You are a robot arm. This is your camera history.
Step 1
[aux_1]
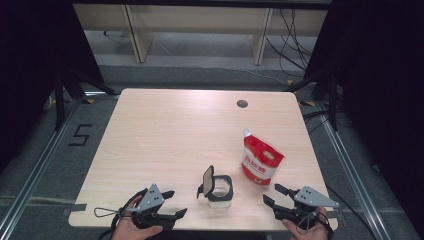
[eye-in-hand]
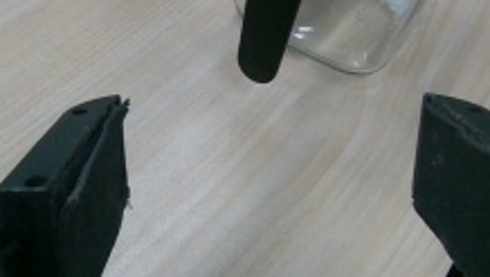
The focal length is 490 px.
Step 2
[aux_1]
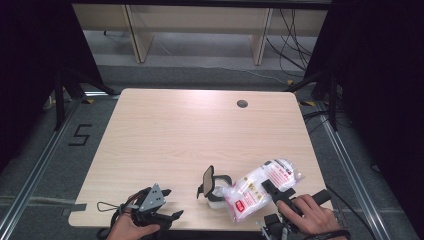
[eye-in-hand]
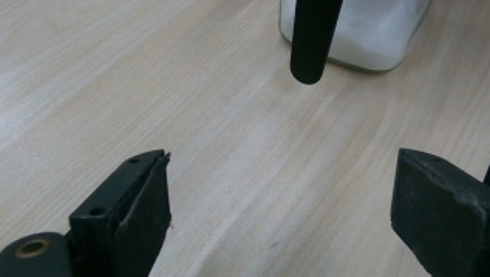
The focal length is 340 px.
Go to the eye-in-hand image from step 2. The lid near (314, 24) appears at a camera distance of one hundred thirty-four millimetres.
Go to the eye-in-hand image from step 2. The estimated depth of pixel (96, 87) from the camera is one hundred eighty-seven millimetres.
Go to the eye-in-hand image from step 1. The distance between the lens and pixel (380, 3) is one hundred seventy millimetres.
